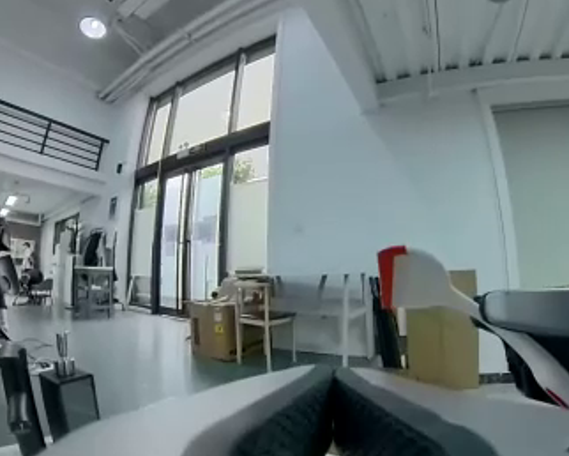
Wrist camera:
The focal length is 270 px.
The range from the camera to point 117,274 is 4.6 meters.
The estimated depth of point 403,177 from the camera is 2.2 meters.
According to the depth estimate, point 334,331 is 2.2 meters from the camera.
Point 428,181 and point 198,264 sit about 3.2 meters from each other.
